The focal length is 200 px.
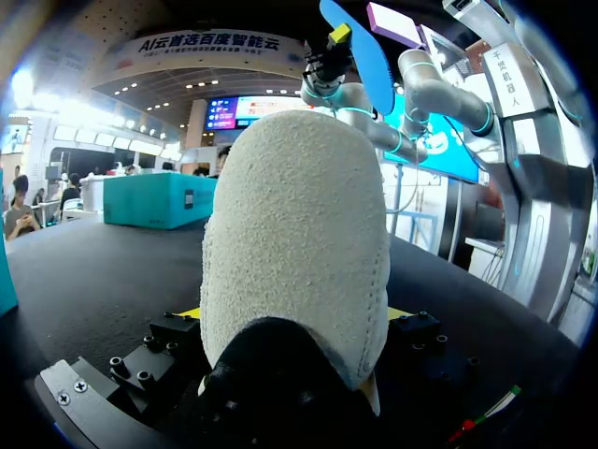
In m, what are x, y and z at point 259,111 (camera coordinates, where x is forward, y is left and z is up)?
(5.737, 1.284, 3.944)

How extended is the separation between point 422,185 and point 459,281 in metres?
3.75

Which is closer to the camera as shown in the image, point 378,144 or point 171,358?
point 171,358

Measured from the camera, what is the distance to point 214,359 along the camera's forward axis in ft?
0.17

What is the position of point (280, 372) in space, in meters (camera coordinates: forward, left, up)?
(0.041, 0.004, -0.037)

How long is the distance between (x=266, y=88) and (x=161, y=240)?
7.02 metres

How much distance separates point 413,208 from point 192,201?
3.95 metres

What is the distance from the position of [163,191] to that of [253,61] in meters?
6.47

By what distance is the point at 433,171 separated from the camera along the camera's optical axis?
4.371ft

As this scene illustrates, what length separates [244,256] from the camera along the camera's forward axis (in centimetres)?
5.6

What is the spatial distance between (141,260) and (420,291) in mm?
396

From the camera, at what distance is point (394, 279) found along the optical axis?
10.08 inches

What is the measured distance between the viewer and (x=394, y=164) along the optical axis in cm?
141.4

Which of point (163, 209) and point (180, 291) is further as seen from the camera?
point (163, 209)

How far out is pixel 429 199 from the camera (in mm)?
2953

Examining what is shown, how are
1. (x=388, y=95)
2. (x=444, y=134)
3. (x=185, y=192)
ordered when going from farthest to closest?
(x=444, y=134) > (x=185, y=192) > (x=388, y=95)

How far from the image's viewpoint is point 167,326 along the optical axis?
0.06 meters

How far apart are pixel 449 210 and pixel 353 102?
5.757ft

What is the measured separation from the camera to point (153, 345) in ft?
0.17

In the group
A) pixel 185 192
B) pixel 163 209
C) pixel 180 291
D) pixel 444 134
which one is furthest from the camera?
pixel 444 134

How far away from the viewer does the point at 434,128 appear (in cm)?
123.5

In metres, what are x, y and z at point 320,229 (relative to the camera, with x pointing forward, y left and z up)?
(0.056, -0.007, 0.000)

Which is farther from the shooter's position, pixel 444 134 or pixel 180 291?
pixel 444 134
